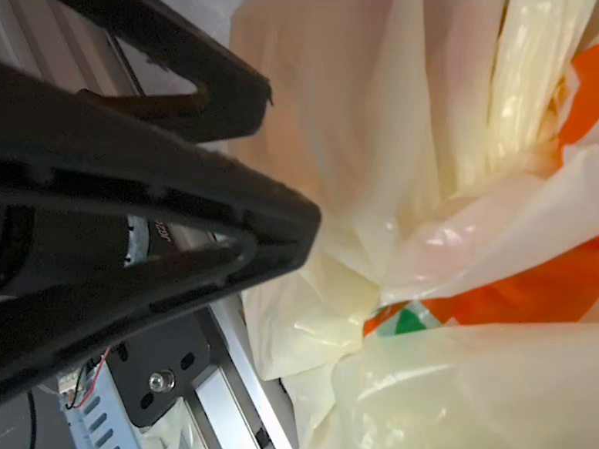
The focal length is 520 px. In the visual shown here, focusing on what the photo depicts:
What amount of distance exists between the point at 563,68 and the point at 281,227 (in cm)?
6.5

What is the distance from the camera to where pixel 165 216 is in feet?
0.295

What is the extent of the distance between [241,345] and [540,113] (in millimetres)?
220

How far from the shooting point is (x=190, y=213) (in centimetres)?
9.2

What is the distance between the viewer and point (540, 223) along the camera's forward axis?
0.286 ft

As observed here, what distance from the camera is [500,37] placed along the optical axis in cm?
11.5

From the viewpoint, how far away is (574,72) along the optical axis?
97 millimetres

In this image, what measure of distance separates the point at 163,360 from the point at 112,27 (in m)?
0.221

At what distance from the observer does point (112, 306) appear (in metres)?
0.099

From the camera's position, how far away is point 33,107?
0.075 meters

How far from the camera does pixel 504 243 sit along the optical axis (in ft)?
0.293

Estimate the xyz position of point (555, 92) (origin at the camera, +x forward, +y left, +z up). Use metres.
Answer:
(0.101, -0.053, 0.026)

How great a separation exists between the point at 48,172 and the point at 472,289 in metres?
0.067

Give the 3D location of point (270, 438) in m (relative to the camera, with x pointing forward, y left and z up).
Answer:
(0.271, 0.013, -0.103)

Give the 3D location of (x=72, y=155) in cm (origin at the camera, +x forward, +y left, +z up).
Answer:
(7.6, 2.6, 0.7)

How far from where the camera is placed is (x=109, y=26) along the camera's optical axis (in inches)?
4.79

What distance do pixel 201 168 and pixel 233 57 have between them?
0.167ft
